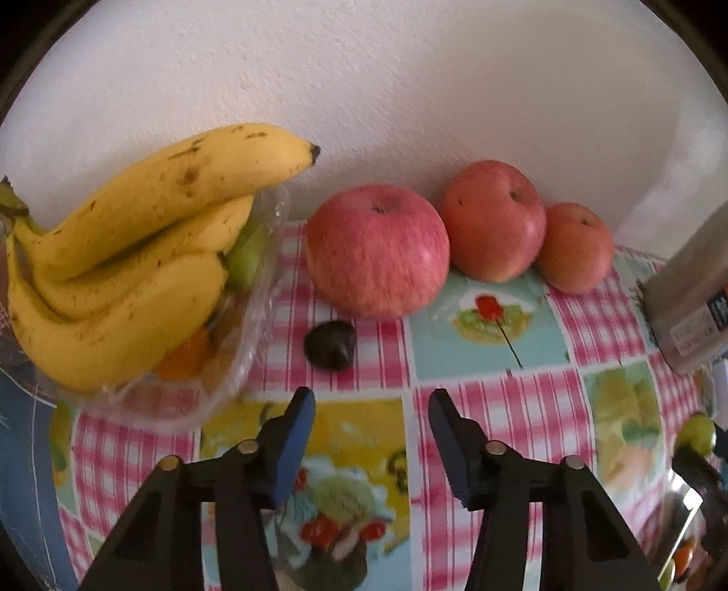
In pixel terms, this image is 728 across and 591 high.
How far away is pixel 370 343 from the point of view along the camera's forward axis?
160 millimetres

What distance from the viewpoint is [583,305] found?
180 mm

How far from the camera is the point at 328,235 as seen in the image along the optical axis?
13.9 cm

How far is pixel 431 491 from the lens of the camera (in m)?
0.119

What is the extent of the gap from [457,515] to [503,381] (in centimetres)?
8.2

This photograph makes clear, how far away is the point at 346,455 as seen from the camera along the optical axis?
0.128m

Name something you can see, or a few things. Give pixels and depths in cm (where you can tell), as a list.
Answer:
- clear tray [255,346]
- dark plum [330,344]: 15.1 cm

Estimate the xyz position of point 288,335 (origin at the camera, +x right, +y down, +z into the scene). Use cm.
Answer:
(-4.8, 0.9, 16.2)

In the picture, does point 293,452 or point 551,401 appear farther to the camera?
point 551,401

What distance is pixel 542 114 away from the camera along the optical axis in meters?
0.150

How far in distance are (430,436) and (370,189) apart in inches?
5.57

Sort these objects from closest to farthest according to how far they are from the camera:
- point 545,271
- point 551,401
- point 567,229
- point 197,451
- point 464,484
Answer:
point 464,484 < point 197,451 < point 551,401 < point 567,229 < point 545,271

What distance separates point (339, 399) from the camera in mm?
143

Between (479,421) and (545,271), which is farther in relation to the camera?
(545,271)

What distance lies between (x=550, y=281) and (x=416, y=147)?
0.502 feet

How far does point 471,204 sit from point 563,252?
0.083 metres

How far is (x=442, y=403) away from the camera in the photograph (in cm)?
10.0

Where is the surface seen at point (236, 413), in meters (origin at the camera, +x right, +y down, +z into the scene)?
(-0.073, 0.052, 0.134)
